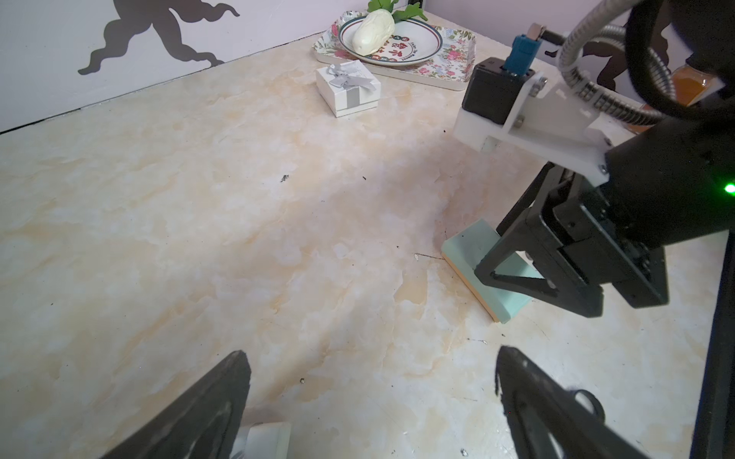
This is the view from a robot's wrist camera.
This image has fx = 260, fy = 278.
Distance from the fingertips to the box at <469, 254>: 171mm.
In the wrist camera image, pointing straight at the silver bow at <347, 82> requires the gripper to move up.
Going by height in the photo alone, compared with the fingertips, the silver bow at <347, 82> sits higher.
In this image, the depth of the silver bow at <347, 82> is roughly 369mm.
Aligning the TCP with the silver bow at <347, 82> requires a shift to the left.
